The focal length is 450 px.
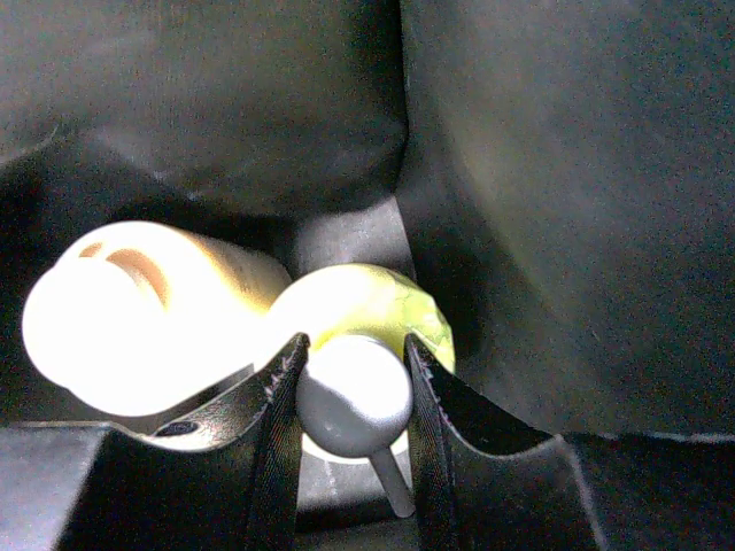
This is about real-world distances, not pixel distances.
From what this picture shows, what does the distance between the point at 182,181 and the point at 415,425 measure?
12.2cm

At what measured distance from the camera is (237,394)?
0.094 metres

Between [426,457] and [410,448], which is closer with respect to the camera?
[426,457]

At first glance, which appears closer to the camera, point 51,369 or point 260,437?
point 260,437

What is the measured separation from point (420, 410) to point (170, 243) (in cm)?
10.2

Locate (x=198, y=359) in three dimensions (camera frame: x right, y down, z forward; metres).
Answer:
(-0.059, 0.028, 0.156)

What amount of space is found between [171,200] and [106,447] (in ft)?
0.521

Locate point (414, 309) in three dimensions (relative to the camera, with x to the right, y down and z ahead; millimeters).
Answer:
(17, 11, 163)

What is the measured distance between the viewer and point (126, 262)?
14.2cm

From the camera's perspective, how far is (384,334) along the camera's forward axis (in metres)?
0.156

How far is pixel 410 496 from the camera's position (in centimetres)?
11.7

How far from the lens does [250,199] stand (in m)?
0.197

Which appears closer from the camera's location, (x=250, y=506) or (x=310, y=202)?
(x=250, y=506)

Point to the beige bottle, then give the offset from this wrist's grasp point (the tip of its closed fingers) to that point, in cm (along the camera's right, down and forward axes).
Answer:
(139, 311), offset (-6.6, -1.0, -1.3)

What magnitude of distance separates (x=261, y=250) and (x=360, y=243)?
0.059 meters

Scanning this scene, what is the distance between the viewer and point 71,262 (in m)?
0.138

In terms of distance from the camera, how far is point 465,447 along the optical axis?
6.2cm

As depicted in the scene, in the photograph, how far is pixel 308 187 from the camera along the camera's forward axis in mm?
203

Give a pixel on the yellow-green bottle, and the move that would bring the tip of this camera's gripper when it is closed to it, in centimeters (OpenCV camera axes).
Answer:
(370,301), offset (0.5, -1.2, 1.1)
